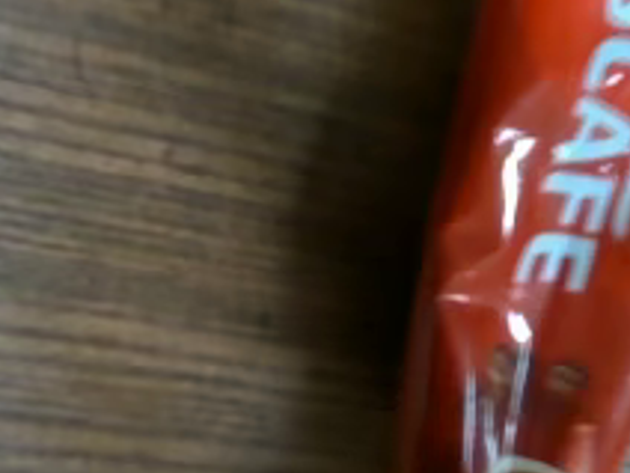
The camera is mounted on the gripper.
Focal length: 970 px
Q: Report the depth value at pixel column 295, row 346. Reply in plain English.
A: I'd estimate 4.1 inches.
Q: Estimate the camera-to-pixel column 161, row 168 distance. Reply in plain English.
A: Roughly 3.7 inches from the viewpoint.
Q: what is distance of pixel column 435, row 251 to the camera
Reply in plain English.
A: Its depth is about 3.5 inches.
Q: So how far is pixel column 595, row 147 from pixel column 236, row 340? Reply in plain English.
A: Close to 1.6 inches.
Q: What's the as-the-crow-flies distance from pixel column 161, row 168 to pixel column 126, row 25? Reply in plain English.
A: Roughly 0.5 inches.
